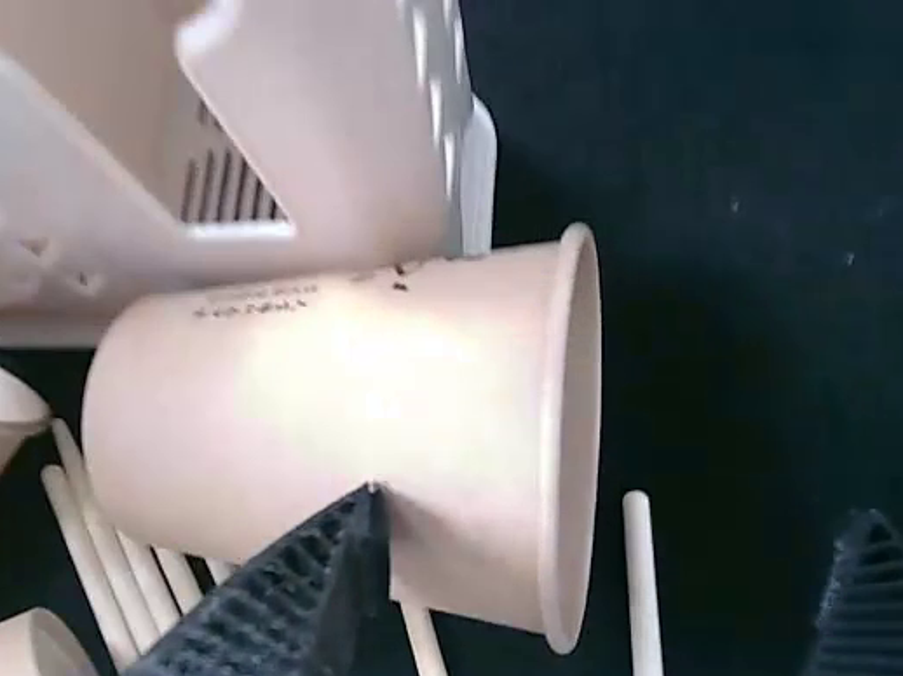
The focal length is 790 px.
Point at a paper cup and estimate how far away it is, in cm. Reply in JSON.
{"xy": [440, 382], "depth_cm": 12.5}
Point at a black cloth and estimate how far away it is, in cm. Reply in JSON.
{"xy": [788, 169], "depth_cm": 18.4}
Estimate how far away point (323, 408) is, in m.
0.134
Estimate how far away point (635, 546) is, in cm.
16.8
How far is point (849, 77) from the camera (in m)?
0.187
